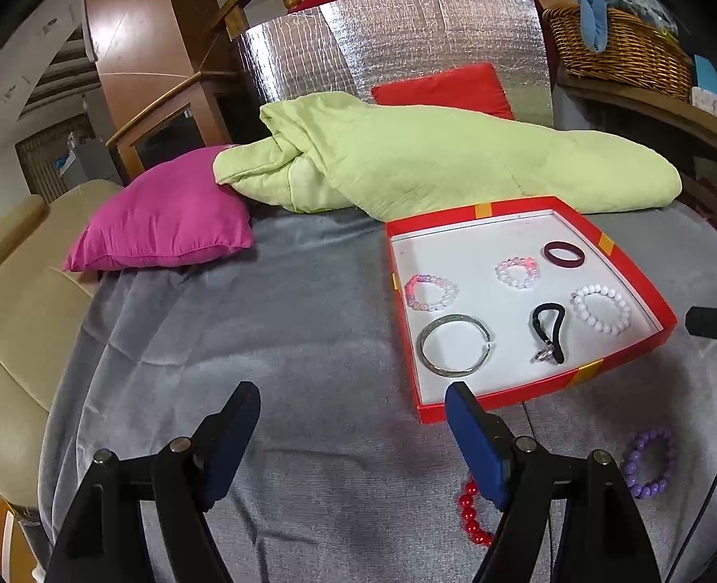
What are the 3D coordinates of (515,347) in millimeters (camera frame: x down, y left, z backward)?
(46, -134, -220)

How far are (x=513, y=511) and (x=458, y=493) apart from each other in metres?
0.132

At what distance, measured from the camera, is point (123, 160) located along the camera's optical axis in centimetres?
70.0

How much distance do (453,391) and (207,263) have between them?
0.527 m

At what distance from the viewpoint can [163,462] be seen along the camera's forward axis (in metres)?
0.057

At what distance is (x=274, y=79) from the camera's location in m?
0.760

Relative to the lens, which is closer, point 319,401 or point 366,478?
point 366,478

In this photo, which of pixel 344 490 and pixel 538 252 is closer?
pixel 344 490

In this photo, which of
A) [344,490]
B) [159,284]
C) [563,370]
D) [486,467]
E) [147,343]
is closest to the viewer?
[486,467]

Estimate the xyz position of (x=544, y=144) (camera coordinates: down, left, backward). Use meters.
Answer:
(-0.232, -0.287, -0.343)

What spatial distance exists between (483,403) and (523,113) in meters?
0.988

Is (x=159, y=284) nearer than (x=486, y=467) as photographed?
No

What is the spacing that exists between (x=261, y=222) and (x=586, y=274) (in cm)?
50.2

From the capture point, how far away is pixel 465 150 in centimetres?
35.7

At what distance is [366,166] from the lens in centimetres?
37.1

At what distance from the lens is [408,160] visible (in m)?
0.367

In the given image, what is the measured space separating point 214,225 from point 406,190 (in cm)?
29.9

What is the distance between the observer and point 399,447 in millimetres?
185

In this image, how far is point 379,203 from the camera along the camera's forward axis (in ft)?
1.314

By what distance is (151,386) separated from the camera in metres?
0.303

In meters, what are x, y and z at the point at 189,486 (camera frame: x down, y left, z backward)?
(0.048, 0.042, -0.052)

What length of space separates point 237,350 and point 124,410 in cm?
20.2

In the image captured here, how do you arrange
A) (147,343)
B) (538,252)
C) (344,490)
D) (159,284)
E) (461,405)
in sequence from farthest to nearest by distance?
(159,284), (147,343), (538,252), (344,490), (461,405)
